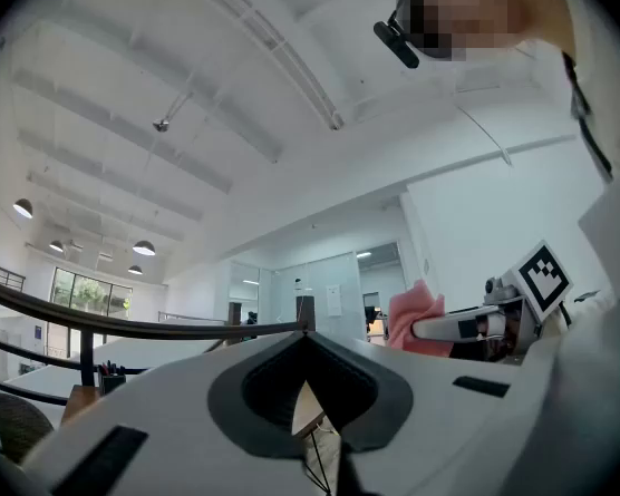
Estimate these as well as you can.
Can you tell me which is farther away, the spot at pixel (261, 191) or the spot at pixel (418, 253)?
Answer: The spot at pixel (261, 191)
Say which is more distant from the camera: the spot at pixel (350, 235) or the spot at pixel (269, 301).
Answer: The spot at pixel (269, 301)
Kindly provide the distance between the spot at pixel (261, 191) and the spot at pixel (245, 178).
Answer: 2.9 ft
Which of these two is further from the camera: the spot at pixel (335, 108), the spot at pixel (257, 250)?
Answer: The spot at pixel (257, 250)
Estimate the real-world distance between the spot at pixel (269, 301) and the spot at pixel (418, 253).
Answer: 13.6 ft
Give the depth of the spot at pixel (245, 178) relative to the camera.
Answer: 11.2 ft
